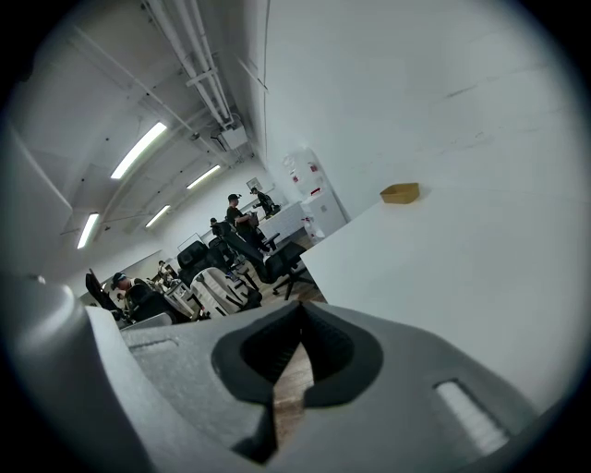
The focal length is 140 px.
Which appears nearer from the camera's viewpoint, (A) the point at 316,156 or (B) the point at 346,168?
(B) the point at 346,168

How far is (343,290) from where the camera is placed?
0.34 m

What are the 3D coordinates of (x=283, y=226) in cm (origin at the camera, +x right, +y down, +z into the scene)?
(-29.0, -16.7, 298.3)

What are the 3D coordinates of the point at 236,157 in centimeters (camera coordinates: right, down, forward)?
(-213.3, -275.8, 441.6)

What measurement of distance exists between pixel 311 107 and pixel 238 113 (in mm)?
3046

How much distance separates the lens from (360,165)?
801 millimetres

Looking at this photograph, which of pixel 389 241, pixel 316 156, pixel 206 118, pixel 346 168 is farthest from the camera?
pixel 206 118

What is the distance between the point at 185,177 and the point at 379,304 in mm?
5819

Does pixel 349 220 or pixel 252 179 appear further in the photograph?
pixel 252 179

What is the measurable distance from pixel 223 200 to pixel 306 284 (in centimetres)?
445.0

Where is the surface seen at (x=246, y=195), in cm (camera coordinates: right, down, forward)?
(-181.7, -141.3, 478.2)

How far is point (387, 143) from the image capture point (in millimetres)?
529

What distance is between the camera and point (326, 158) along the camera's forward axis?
1.11 m

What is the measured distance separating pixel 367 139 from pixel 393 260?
0.66 metres

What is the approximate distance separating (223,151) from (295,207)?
302.8 cm

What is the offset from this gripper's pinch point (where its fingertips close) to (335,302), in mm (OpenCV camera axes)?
(104, 115, 212)

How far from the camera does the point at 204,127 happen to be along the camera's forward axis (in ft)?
7.82

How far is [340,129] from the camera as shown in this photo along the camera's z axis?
747 millimetres

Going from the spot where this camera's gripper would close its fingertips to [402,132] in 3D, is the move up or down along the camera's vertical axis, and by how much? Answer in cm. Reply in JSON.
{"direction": "up", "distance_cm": 48.1}

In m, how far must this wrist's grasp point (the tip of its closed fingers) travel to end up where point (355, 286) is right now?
0.28

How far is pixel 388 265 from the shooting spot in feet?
1.04

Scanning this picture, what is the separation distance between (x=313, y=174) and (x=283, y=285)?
4.849 ft

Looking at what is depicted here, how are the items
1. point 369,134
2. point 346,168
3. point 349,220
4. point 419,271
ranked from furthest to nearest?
1. point 349,220
2. point 346,168
3. point 369,134
4. point 419,271

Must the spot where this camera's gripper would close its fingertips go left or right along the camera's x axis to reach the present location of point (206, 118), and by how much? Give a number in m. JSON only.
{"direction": "left", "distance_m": 1.938}

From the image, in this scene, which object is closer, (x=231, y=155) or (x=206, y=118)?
(x=206, y=118)

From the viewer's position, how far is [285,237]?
306.6 centimetres

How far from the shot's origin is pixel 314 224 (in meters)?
1.56
